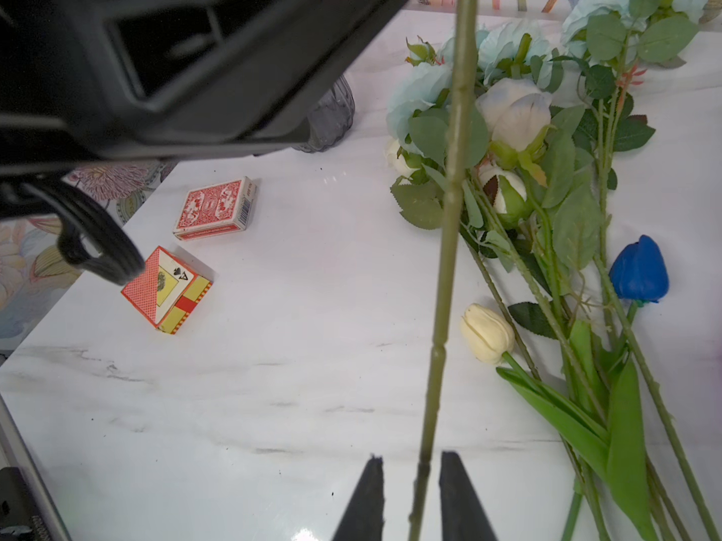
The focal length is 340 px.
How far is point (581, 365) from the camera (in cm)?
22.3
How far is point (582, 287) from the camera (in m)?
0.243
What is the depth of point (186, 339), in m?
0.364
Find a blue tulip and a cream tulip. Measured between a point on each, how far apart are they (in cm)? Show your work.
Blue tulip: pixel (638, 268), depth ≈ 23.1 cm
Cream tulip: pixel (485, 334), depth ≈ 24.3 cm
Difference across the image ≈ 11.2 cm
Depth difference = 24.3 − 23.1 = 1.2 cm
Distance = √(difference across the image² + depth difference²) = √(11.2² + 1.2²) = 11.3 cm
